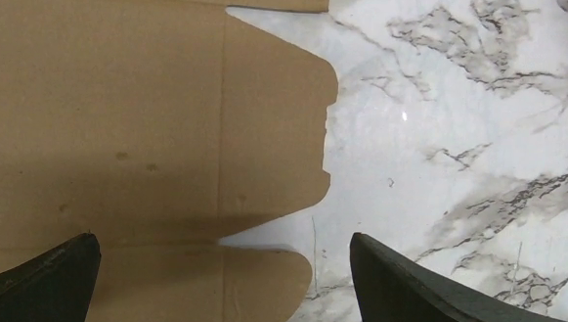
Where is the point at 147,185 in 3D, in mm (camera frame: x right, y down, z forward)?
(-53, 9, 160)

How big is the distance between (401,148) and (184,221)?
0.100 meters

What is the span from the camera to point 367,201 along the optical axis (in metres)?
0.190

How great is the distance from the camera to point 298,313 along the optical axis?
18.6cm

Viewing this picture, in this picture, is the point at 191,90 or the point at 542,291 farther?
the point at 542,291

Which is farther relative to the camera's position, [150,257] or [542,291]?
[542,291]

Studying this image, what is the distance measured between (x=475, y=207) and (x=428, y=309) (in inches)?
5.27

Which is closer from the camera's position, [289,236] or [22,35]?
[22,35]

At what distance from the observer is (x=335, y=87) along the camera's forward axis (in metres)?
0.180

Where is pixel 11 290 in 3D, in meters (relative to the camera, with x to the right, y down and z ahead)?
(-0.060, 0.028, 0.086)

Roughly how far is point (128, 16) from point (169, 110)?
0.119 ft

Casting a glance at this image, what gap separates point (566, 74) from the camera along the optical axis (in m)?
0.216

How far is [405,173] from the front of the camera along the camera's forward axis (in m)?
0.195

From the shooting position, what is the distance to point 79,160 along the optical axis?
0.151 metres

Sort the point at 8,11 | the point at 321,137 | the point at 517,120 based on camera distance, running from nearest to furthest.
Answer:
1. the point at 8,11
2. the point at 321,137
3. the point at 517,120

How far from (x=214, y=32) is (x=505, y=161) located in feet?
0.486

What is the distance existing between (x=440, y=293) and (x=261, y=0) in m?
0.124

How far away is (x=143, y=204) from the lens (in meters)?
0.160

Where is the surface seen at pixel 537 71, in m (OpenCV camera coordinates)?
(0.117, -0.041, 0.211)

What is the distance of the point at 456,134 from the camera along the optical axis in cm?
20.1

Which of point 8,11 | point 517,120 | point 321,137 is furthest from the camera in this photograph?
point 517,120

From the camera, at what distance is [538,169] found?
0.714 ft

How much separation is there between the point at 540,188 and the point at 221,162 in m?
0.159
